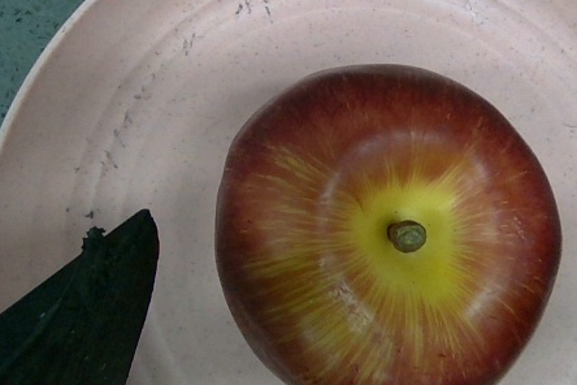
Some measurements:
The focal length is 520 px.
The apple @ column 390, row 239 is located 0.5 cm from the end effector's fingertips.
